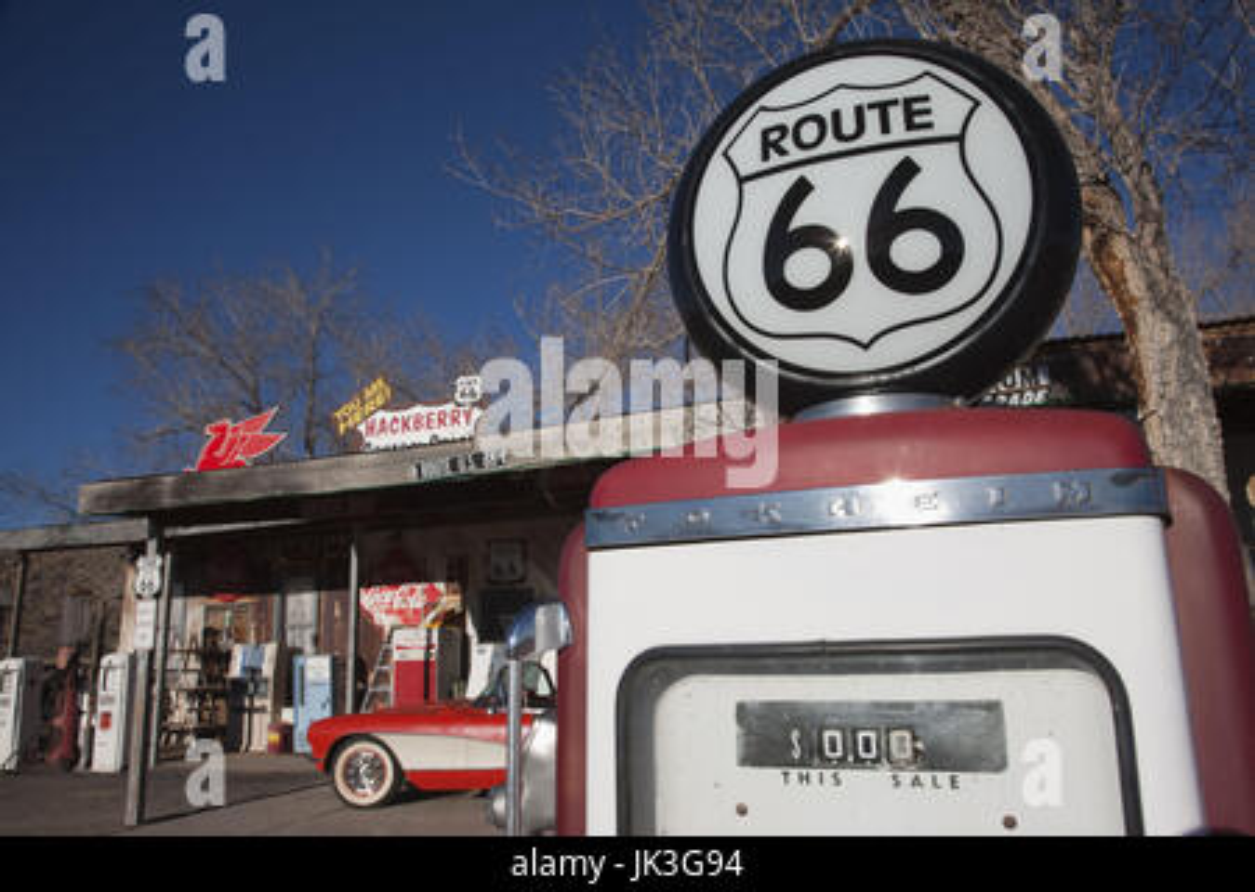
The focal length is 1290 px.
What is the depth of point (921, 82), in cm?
135.5
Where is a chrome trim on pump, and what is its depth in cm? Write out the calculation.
Position in the image: (882, 508)
Endpoints: (587, 525), (1161, 486)
Apparent span = √((1161 - 587)² + (525 - 486)²) = 575 px
Real span ≈ 52.4 cm
Depth = focal length × real span / apparent span = 1290 × 52.4 / 575 = 117.6 cm
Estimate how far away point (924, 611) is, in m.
1.151
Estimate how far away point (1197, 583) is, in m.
1.105
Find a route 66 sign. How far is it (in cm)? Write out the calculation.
Position in the image: (877, 224)
Endpoints: (670, 260), (1075, 190)
Apparent span = √((1075 - 670)² + (260 - 190)²) = 411 px
Real span ≈ 42.8 cm
Depth = focal length × real span / apparent span = 1290 × 42.8 / 411 = 134.3 cm
